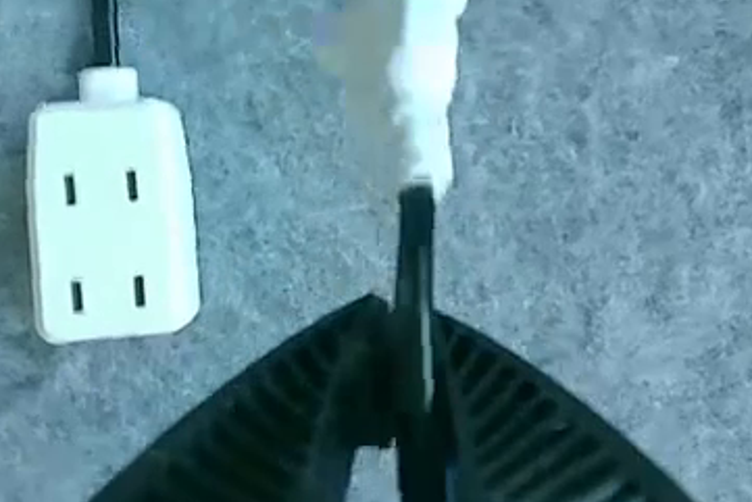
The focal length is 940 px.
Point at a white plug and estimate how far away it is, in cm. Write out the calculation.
Pixel: (115, 269)
Edges: (100, 67), (119, 335)
Apparent span = √((119 - 100)² + (335 - 67)²) = 269 px
Real span ≈ 5.5 cm
Depth = focal length × real span / apparent span = 940 × 5.5 / 269 = 19.2 cm
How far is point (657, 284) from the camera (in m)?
0.223
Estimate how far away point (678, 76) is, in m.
0.223
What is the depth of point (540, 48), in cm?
21.7
